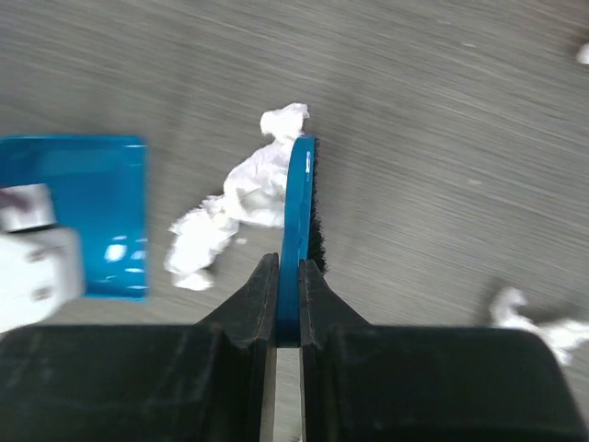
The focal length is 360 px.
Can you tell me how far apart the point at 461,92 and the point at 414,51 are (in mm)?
42

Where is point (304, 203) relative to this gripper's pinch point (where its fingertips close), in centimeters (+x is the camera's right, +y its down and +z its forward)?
(0.6, -2.5, 0.3)

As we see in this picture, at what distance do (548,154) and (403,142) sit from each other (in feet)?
0.317

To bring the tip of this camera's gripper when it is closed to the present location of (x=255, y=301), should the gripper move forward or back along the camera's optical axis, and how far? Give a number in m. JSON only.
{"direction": "back", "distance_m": 0.055}

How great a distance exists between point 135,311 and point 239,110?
18.1 centimetres

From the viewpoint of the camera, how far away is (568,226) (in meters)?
0.249

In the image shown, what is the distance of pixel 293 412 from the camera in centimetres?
30.0

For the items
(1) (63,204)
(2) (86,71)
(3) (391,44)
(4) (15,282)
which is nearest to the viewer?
(4) (15,282)

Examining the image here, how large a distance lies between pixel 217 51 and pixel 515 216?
0.237 meters

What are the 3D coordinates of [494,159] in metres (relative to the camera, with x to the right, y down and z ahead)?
(0.136, -0.042, 0.244)

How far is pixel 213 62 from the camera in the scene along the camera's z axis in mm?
247

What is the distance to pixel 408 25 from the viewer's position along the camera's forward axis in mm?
232

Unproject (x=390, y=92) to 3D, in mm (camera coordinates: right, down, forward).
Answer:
(64, -86, 242)

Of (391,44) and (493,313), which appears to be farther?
(493,313)

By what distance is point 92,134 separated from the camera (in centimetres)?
26.5

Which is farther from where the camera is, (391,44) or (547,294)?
(547,294)

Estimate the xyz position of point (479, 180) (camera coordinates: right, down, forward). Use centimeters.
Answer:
(12.7, -2.7, 24.8)

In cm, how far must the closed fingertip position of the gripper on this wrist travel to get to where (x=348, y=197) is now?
12.2

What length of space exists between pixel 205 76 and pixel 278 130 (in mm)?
64

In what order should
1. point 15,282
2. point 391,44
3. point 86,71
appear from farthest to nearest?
1. point 86,71
2. point 391,44
3. point 15,282

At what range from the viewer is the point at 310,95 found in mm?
247

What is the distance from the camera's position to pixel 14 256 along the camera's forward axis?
166 mm

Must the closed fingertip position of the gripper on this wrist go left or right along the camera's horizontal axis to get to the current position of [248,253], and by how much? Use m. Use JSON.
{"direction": "left", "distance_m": 0.034}

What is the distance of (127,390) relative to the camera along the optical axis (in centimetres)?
3.1

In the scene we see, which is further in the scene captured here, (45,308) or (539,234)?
(539,234)

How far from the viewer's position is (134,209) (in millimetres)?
274

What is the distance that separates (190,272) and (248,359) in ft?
0.759
